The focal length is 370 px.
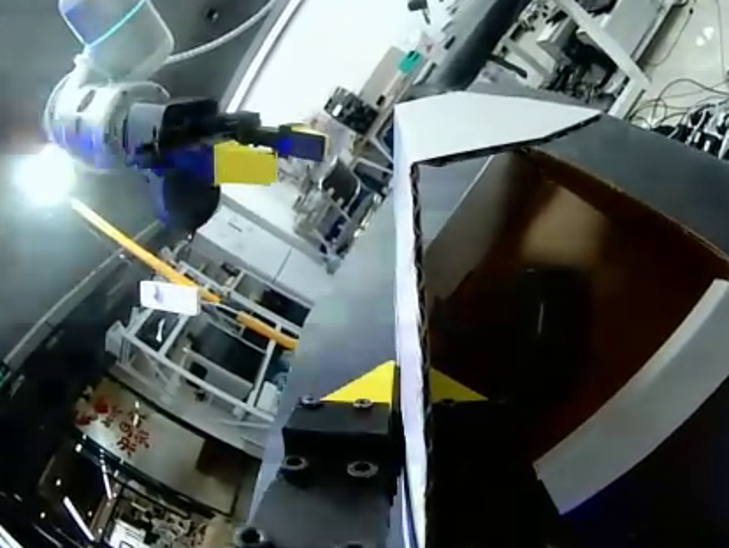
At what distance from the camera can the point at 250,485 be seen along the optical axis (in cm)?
391.2

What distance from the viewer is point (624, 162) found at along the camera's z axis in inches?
6.17

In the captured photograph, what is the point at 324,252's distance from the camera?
5.05 m

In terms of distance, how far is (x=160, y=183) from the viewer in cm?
27.0

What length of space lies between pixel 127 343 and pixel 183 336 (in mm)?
572

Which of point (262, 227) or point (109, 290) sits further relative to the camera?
point (262, 227)

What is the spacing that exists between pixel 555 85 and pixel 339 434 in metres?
2.19

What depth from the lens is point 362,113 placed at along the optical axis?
420.5 cm

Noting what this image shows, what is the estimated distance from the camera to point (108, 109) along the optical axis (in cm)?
26.4

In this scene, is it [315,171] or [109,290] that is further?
[315,171]

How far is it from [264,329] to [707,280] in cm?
124.1

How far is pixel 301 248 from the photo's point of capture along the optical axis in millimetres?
4954

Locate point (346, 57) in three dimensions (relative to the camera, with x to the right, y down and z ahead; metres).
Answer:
(-0.294, -2.810, 4.262)

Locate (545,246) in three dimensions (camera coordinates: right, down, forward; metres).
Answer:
(0.103, -0.014, 0.194)

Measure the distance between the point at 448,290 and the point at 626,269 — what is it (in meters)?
0.15

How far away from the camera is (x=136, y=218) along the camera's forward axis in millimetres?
4309

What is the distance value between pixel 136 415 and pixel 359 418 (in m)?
3.69

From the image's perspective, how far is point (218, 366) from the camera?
9.738 feet

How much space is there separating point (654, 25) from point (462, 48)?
100.7 cm

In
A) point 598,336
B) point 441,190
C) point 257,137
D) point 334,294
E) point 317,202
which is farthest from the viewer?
point 317,202

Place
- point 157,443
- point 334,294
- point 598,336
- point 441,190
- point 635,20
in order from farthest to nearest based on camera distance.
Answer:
point 157,443
point 635,20
point 334,294
point 441,190
point 598,336

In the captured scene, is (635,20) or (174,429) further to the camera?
(174,429)

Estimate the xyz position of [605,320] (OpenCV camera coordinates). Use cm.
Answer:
(9.9, 2.2, 13.1)
